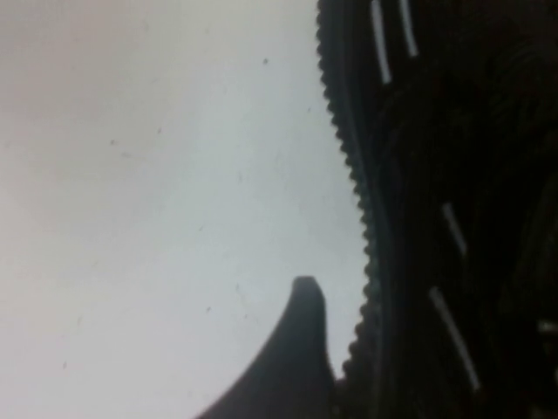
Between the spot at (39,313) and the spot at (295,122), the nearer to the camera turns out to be the spot at (39,313).
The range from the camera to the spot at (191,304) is 13.7 inches.
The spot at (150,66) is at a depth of 14.2 inches.
